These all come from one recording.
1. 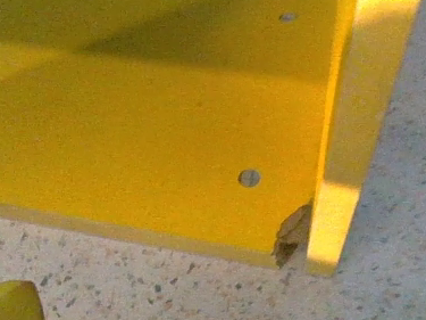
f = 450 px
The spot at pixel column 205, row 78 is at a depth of 249 mm.
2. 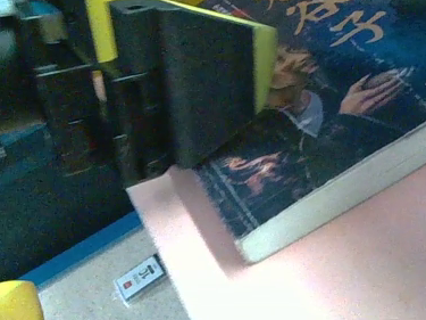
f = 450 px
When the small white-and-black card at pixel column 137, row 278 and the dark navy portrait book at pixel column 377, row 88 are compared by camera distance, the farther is the small white-and-black card.
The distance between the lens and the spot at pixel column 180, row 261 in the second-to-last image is 193 mm.
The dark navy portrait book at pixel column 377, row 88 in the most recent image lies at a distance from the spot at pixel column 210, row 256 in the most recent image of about 92 mm.
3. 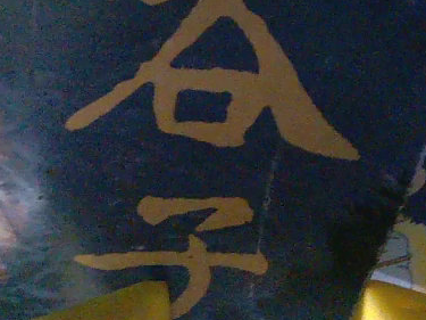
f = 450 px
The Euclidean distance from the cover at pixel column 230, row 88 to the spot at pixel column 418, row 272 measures 59 mm.
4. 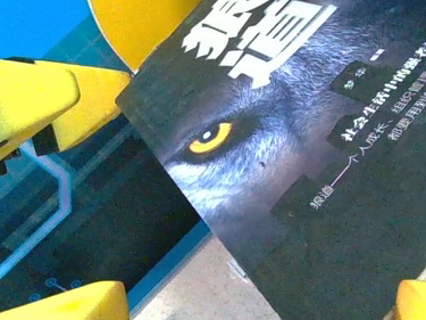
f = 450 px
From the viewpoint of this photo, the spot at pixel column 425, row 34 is 130 mm away.
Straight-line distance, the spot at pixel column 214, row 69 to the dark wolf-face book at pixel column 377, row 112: 98 mm.
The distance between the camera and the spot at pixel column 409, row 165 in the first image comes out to 215 mm.
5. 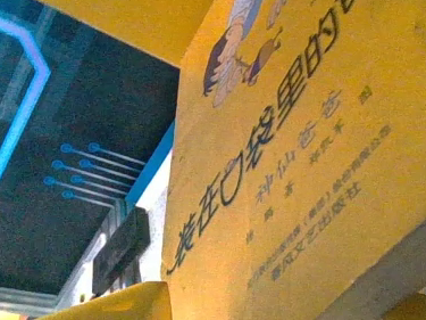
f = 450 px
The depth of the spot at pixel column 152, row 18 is 261 mm.
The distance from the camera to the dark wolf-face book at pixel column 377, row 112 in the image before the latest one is 125 mm.
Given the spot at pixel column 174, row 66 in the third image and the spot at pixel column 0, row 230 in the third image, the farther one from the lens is the spot at pixel column 0, row 230 in the third image.
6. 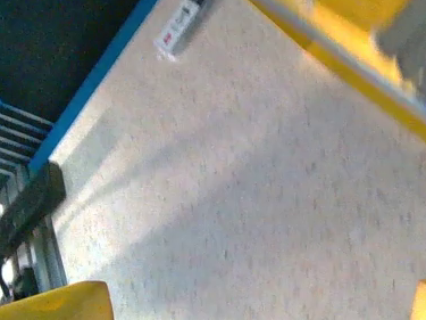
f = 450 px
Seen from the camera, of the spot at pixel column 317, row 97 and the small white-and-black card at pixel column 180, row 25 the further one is the small white-and-black card at pixel column 180, row 25.
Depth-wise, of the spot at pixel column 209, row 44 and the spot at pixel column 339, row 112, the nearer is the spot at pixel column 339, row 112.
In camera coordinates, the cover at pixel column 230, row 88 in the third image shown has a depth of 72 mm.
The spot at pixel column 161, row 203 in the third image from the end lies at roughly 830 mm from the camera.
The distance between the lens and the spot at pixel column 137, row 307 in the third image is 80 mm.
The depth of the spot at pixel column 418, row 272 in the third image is 93 mm.
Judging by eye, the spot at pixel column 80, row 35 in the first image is 282 mm from the camera.
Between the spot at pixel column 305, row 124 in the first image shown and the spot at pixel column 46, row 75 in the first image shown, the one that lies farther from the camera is the spot at pixel column 46, row 75 in the first image shown.
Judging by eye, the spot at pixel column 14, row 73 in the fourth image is 187 mm from the camera.
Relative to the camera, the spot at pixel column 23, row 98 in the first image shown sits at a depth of 250 mm.
